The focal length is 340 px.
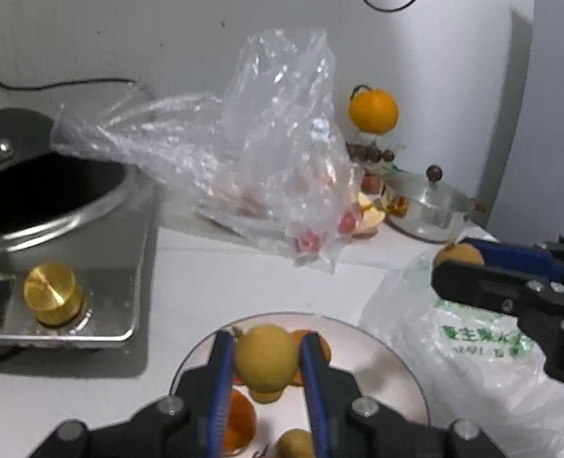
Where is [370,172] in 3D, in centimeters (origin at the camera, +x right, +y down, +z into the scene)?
(17.1, -11.0, 62.7)

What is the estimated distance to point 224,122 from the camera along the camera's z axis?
324 mm

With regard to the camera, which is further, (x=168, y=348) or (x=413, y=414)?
(x=168, y=348)

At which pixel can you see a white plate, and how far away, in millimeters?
(399, 388), 221 millimeters

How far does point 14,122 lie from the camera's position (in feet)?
0.99

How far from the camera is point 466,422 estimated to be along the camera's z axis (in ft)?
0.21

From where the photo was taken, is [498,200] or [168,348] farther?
[498,200]

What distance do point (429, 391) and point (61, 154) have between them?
1.509ft

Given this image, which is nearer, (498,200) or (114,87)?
(114,87)

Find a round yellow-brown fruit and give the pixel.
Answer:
(266,358)

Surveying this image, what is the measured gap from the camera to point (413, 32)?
65.0 cm

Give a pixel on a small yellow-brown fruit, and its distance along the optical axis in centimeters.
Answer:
(295, 449), 16.5 centimeters

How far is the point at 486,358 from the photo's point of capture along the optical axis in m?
0.28

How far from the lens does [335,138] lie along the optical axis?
0.43 meters

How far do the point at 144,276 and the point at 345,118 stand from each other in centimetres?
53.6

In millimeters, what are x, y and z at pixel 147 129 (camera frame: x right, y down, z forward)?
(-180, -138, 413)

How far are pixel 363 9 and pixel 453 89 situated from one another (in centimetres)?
33.8

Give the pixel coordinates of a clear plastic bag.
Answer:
[278, 169]

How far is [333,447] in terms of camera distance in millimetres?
64

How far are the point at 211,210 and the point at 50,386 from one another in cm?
27.2

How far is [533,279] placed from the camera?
0.334ft

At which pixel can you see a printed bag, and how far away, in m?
[475, 344], 0.302 m

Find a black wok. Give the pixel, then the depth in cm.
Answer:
(16, 197), 25.7 cm
